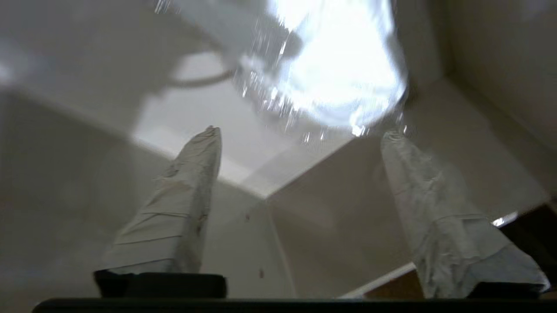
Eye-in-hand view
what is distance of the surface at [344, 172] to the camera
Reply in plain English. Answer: About 13.1 inches from the camera.
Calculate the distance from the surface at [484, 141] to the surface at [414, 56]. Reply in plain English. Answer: That's roughly 4.1 inches.
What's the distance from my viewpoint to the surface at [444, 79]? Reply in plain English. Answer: Around 11.6 inches.
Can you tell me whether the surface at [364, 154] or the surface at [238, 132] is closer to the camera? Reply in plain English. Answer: The closer one is the surface at [238, 132].
